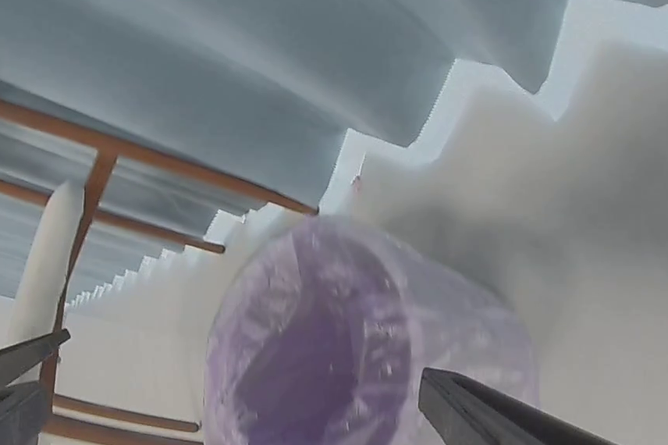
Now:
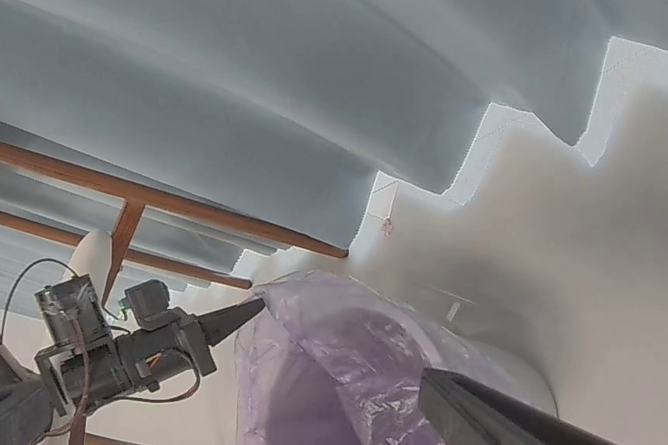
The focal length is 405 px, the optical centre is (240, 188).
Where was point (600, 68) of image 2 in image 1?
[561, 22]
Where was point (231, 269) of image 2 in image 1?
[205, 233]
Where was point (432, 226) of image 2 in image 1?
[401, 182]
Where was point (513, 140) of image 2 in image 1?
[479, 96]
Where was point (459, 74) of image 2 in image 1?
[426, 30]
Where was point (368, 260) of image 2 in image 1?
[338, 217]
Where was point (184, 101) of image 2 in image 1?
[158, 53]
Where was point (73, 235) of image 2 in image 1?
[45, 194]
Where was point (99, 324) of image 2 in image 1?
moved
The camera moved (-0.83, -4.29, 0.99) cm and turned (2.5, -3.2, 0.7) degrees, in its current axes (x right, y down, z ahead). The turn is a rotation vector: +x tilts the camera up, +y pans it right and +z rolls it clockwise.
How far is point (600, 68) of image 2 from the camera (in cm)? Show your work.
In image 1: (561, 22)
Lens distortion: too large to triangulate
Estimated depth ≈ 33.6 cm
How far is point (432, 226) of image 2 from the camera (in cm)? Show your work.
In image 1: (401, 182)
Lens distortion: too large to triangulate
Estimated depth ≈ 55.3 cm
